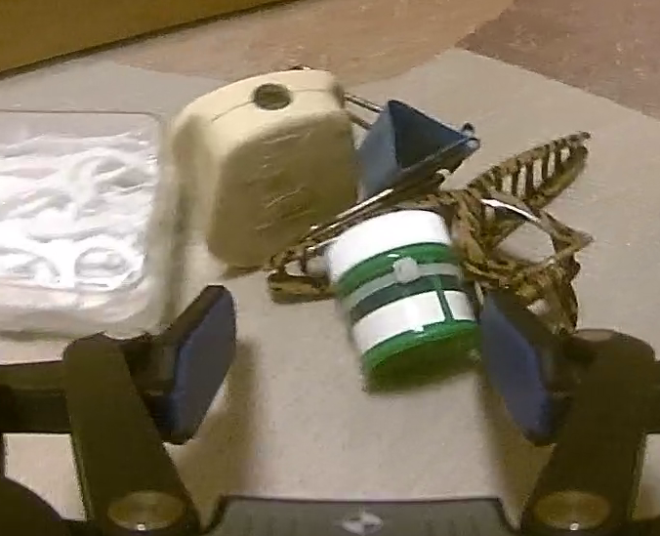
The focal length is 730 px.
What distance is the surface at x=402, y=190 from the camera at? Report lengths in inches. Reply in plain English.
Measured from the camera, the surface at x=402, y=190 is 7.2 in away.

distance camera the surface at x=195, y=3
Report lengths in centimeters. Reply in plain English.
The camera is separated from the surface at x=195, y=3 by 24.4 cm.

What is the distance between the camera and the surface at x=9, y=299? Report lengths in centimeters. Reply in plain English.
The camera sees the surface at x=9, y=299 at a depth of 17.3 cm.

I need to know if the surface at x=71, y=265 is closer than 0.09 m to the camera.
No

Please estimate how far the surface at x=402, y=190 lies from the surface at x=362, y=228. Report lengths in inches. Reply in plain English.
The real-world distance between the surface at x=402, y=190 and the surface at x=362, y=228 is approximately 0.7 in.

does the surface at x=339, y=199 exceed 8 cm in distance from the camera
Yes

